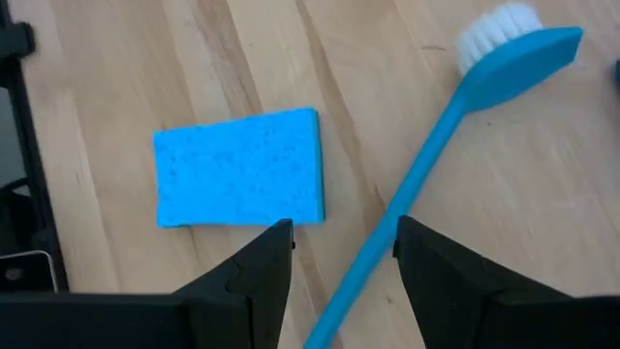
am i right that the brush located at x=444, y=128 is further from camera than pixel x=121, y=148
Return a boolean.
False

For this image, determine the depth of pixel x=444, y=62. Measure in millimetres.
The depth is 166 mm.

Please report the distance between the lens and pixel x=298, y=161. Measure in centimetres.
It's roughly 16.8 cm from the lens.

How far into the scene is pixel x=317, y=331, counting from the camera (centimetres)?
Roughly 16.1 cm.

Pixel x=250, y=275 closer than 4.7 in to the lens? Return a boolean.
True

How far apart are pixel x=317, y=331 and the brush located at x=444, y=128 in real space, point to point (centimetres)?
Close to 12.0 cm.

